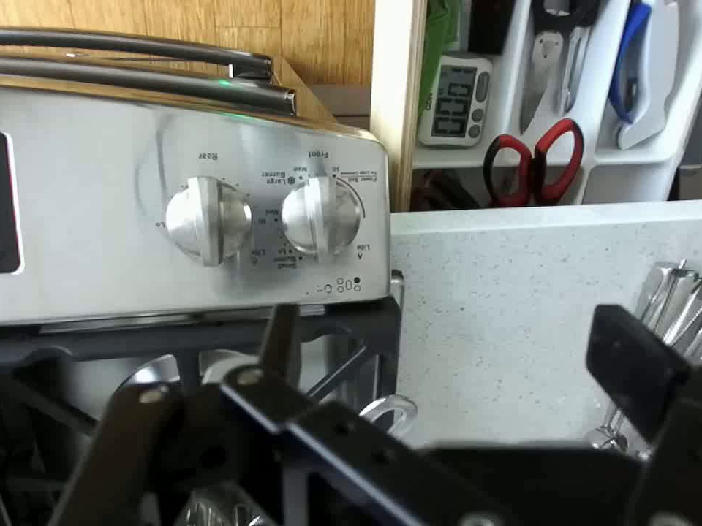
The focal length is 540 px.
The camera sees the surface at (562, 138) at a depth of 20.5 inches.
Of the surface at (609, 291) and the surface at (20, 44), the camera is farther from the surface at (20, 44).
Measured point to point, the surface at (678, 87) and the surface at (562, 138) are 4.8 inches apart.
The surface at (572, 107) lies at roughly 20.7 inches from the camera.
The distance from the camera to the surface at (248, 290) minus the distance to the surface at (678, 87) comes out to -6.7 inches.
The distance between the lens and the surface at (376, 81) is 17.7 inches.
